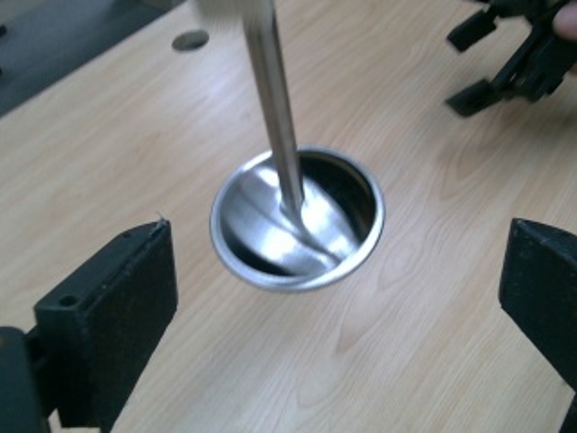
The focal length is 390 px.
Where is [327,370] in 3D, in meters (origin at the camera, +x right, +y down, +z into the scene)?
(0.026, 0.102, 0.259)

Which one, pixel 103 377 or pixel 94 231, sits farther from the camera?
pixel 94 231

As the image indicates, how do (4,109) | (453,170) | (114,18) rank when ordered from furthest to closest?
(114,18)
(4,109)
(453,170)

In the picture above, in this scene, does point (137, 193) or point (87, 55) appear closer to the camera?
point (137, 193)

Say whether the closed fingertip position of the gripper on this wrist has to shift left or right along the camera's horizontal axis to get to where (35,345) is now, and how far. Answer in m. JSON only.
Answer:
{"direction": "left", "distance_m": 0.052}

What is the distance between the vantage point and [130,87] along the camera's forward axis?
465 millimetres

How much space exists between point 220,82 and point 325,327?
0.308 meters

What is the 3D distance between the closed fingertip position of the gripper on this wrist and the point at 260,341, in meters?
0.184

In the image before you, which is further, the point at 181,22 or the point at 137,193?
the point at 181,22

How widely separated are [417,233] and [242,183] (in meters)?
0.156

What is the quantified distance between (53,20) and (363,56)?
198.5cm

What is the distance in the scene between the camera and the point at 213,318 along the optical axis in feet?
0.950

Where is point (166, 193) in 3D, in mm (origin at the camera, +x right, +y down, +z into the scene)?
(-112, -21, 363)

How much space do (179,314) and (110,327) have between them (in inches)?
9.40

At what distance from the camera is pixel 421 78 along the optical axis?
1.352ft

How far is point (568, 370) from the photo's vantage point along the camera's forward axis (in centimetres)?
7.4

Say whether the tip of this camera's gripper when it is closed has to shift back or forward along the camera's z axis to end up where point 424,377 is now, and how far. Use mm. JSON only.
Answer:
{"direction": "forward", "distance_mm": 136}

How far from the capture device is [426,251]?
29.9 cm

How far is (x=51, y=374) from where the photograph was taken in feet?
0.207

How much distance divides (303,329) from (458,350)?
10.4 cm

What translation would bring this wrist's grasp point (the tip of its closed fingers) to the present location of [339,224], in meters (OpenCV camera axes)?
(0.030, -0.001, 0.203)

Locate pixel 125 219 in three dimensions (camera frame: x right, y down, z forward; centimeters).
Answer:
(-14.6, 0.2, 35.3)

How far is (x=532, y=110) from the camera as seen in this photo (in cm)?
36.6

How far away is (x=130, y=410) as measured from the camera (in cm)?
26.0

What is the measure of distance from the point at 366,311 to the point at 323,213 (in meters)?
0.087

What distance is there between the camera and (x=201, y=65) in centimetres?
47.3

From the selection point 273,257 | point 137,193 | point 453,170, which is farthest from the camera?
point 137,193
